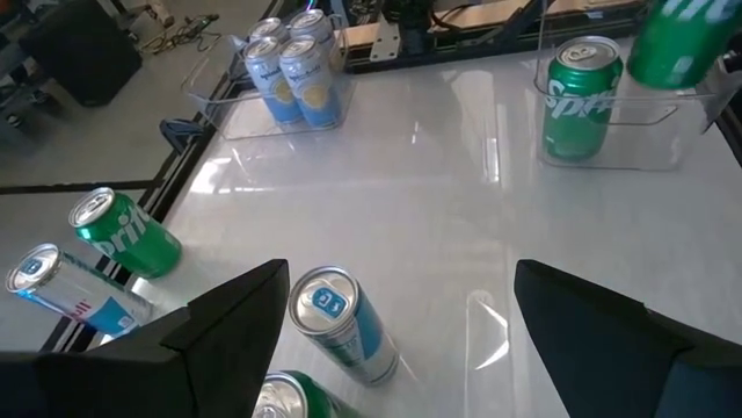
Q: Numbering them 1 and 2 from the left in this photo, which gets number 1, the soda can at (331, 309) or the green can at (114, 225)?
[A] the soda can
[B] the green can
A: B
Q: Which direction, as seen by the camera, would carry the soda can at (331, 309) away from the green can at (114, 225) rather than toward it: left or right?
[A] right
[B] left
A: A
Q: Would a line sliding down from the top of the photo reach the blue can at (305, 64) before the green can at (114, 225)?
[A] no
[B] yes
A: B
